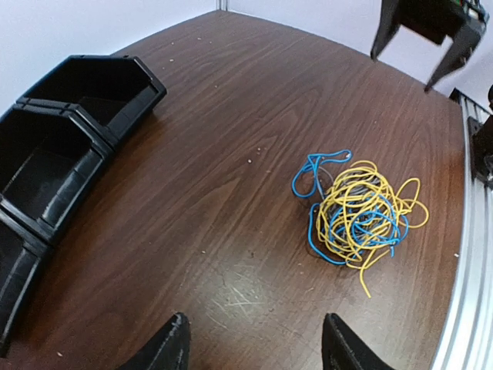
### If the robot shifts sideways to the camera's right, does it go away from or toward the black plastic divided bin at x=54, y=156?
Away from.

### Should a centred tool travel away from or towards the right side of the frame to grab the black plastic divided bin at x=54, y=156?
Away from.

